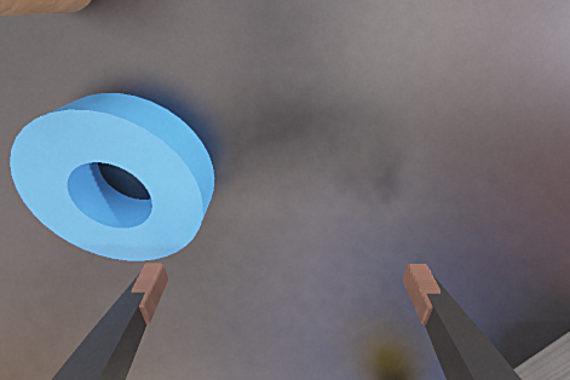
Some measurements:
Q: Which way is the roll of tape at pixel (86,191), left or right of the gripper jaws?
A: left
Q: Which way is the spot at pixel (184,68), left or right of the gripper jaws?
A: left
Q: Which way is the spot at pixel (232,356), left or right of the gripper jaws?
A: left
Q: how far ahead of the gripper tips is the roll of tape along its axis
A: around 0.017 metres
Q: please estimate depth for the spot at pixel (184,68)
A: around 0.100 metres
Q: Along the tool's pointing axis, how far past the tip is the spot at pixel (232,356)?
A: around 0.029 metres
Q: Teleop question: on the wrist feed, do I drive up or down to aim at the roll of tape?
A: up
